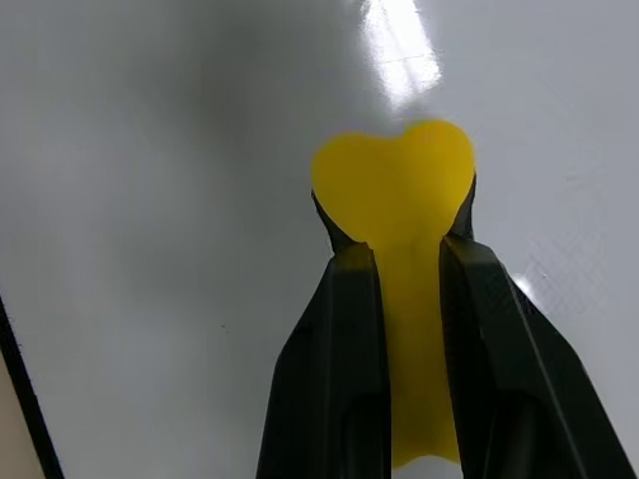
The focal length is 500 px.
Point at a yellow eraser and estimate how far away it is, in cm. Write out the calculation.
Position in the image: (396, 179)
Opposite edges: (388, 137), (440, 457)
Span in the image = sqrt((440 - 388)^2 + (457 - 137)^2) = 324 px
Actual span: about 6.3 cm
Depth = focal length * actual span / span in the image = 500 * 6.3 / 324 = 9.7 cm
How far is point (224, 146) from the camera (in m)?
0.12
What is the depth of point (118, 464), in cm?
12.8
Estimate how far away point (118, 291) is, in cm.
12.5
